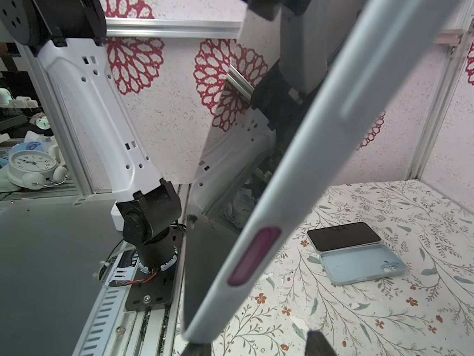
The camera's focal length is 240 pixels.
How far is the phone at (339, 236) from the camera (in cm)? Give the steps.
Actual span: about 14.6 cm
Edge pixels: (311, 241), (374, 231)
Apparent span = sqrt((374 - 311)^2 + (241 - 231)^2) = 64 px
Distance = focal length * actual span / apparent span = 240 * 14.6 / 64 = 54.8 cm
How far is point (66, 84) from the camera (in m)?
0.295
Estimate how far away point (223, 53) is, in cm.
57.5
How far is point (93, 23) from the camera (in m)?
0.290
